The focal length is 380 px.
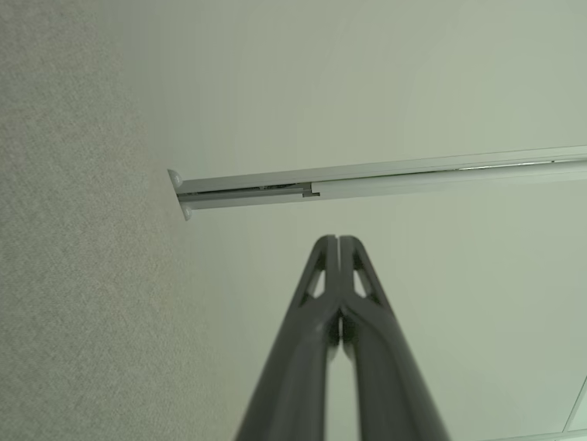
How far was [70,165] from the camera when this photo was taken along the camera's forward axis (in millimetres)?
250

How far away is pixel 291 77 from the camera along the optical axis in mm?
663

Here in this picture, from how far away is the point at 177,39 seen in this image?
0.641 m

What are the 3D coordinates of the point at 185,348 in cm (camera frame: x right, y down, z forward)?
(-10.3, 12.5, 38.6)

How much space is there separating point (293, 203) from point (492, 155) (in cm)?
41.7

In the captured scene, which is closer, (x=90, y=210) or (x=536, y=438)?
(x=90, y=210)

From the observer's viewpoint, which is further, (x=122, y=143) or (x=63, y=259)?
(x=122, y=143)

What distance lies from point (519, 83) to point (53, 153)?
72.3 cm

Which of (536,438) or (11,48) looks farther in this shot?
(536,438)

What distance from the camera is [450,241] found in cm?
82.8

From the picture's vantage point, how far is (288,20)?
61.6cm

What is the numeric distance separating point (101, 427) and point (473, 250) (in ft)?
2.623

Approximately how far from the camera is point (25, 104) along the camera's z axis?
0.218m

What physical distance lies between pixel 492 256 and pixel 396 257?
0.760 ft

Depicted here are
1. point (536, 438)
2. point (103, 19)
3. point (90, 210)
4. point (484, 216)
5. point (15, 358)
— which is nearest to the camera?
point (15, 358)

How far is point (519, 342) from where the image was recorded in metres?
0.988

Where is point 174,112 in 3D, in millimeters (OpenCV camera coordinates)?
(-209, -192, 706)

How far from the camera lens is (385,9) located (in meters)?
0.599

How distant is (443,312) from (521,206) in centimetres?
33.8

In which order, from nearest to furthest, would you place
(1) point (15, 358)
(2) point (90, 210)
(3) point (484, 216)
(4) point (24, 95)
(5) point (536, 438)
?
(1) point (15, 358) < (4) point (24, 95) < (2) point (90, 210) < (3) point (484, 216) < (5) point (536, 438)

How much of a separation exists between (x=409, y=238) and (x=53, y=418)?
73.2 cm

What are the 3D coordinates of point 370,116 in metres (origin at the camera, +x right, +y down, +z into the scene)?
(0.144, -0.193, 0.694)

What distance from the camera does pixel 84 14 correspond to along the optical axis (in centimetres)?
29.1
